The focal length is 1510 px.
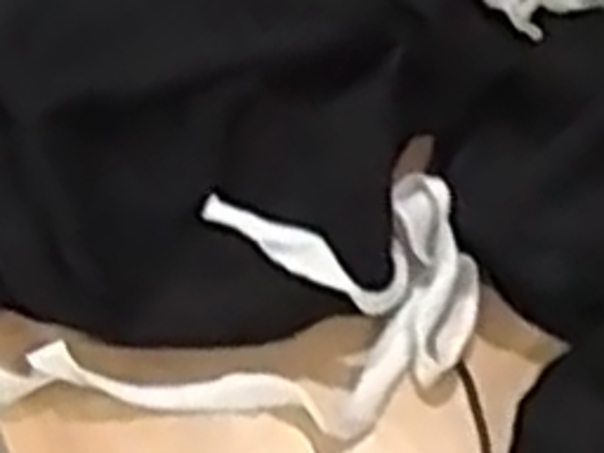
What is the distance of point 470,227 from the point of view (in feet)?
2.69

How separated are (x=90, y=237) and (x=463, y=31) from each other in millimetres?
240

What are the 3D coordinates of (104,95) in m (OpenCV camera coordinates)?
(-0.104, -0.069, 0.793)

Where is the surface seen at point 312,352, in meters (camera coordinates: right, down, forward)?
(0.005, 0.065, 0.787)

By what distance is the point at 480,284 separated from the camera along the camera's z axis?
813 millimetres

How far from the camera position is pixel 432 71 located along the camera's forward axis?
2.665 ft

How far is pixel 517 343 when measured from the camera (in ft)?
2.63

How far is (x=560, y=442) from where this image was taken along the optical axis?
738mm

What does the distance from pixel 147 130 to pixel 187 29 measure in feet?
0.21

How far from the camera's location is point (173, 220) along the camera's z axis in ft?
2.56

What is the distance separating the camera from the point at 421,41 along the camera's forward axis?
818 mm

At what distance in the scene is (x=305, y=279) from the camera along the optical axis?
779 mm

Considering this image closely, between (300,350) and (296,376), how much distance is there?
0.01 m

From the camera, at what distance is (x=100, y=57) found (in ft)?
2.64

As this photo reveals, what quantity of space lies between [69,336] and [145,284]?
4.8 centimetres

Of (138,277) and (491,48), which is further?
(491,48)

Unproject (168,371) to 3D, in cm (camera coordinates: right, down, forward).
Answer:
(-6.9, 7.5, 77.5)

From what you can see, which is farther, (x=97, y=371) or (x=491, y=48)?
(x=491, y=48)

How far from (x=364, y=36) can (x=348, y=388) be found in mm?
191

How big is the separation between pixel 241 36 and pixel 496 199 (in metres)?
0.16

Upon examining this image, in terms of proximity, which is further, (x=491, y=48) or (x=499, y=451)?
(x=491, y=48)
